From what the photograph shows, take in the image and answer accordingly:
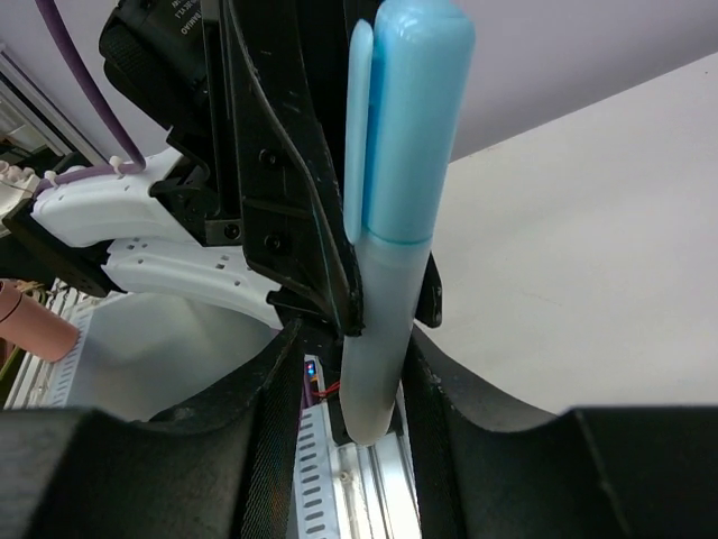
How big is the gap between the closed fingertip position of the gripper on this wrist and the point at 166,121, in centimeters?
17.0

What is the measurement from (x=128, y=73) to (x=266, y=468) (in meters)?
0.21

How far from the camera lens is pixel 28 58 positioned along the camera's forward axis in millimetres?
521

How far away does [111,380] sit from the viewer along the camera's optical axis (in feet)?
2.01

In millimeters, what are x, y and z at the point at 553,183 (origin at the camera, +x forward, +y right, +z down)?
(555, 250, -111)

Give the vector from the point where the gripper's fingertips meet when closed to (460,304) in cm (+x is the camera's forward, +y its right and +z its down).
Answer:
(34.2, 11.8, 1.7)

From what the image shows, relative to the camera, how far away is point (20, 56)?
51.9cm

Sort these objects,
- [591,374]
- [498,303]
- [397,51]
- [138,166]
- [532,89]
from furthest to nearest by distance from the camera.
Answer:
[532,89]
[498,303]
[591,374]
[138,166]
[397,51]

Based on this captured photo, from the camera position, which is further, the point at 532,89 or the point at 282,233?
the point at 532,89

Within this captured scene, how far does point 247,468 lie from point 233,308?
0.36 m

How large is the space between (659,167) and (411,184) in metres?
0.56

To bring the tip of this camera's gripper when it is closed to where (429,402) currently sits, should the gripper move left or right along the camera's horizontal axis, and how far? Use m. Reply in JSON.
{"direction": "right", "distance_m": 0.017}

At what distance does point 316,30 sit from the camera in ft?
0.47

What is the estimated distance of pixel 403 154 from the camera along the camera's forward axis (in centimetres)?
8.5

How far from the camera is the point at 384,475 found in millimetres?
404

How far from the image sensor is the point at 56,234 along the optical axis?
15.51 inches

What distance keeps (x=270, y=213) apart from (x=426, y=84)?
8.8 centimetres

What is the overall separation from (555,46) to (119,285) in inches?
25.46

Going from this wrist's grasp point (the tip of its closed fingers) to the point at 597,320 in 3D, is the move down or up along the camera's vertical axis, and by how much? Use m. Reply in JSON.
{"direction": "down", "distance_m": 0.028}

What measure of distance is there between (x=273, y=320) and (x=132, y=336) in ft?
1.23

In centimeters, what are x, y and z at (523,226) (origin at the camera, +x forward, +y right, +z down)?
(52.9, 20.1, -5.4)

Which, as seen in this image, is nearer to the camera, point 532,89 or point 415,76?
point 415,76

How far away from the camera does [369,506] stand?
0.39 metres

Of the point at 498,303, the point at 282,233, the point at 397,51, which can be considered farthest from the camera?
the point at 498,303

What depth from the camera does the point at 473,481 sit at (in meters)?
0.06

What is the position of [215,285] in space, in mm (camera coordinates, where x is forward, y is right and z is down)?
(403, -130, 14)

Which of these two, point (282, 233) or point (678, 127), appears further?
point (678, 127)
